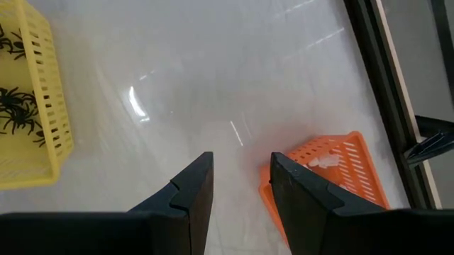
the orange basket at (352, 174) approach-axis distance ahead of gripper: 13.0 centimeters
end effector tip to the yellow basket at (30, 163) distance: 22.2 centimeters
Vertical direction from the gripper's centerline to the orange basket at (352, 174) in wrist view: down
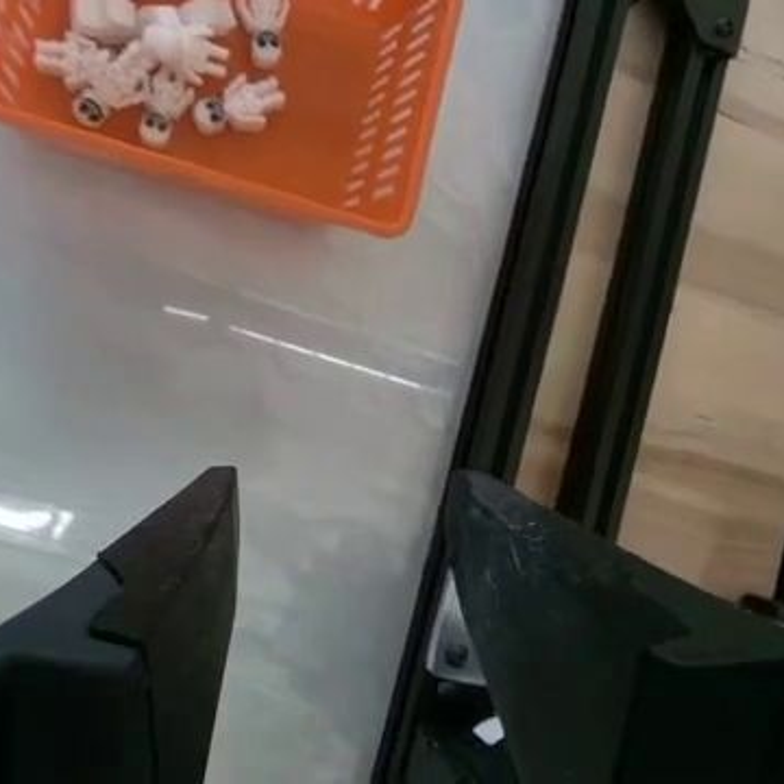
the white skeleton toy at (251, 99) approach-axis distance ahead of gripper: 19.2 centimeters
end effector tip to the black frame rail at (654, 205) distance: 26.6 centimeters
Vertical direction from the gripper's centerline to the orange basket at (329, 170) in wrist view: up
